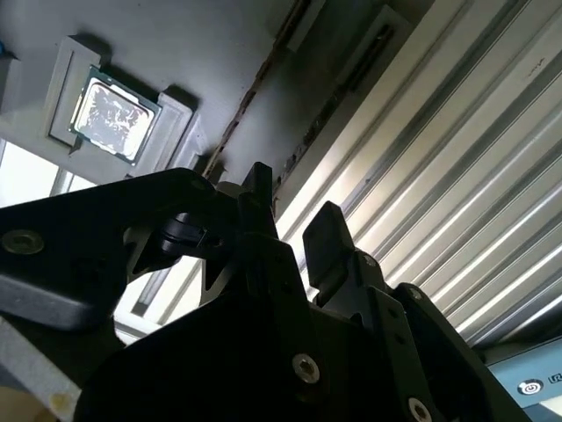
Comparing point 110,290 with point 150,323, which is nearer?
point 110,290

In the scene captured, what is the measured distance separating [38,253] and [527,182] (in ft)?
0.814

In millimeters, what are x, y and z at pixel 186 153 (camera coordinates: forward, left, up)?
(191, 52, 31)

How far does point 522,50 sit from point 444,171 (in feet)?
0.235

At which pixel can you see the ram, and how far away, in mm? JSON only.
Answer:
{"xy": [255, 87], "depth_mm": 178}

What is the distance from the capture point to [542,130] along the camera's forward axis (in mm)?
196

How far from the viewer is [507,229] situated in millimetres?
228

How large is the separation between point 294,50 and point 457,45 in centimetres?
8.4

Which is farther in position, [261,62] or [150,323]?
[150,323]

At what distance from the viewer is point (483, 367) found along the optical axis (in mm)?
87

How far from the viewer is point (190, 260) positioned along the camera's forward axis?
0.241m

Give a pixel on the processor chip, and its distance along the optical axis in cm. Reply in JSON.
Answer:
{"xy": [111, 114], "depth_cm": 17.3}

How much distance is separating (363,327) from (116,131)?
15.4cm

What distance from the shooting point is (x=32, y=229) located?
6.8 cm

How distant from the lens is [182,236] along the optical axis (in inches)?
3.92

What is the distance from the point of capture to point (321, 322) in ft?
0.271

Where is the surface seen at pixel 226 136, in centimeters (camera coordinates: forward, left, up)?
(18.9, 2.9, 4.0)

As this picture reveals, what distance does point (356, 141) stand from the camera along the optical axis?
200 millimetres

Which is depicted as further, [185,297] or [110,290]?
[185,297]
